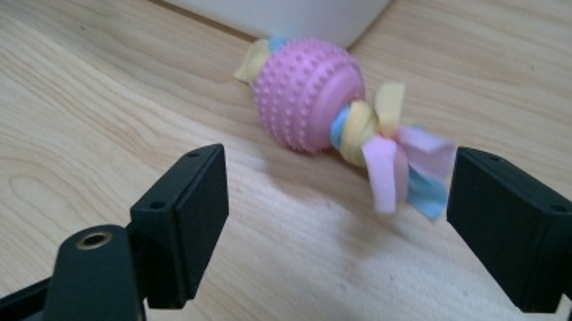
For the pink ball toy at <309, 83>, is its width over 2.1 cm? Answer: yes
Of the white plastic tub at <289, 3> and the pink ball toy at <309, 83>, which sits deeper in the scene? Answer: white plastic tub
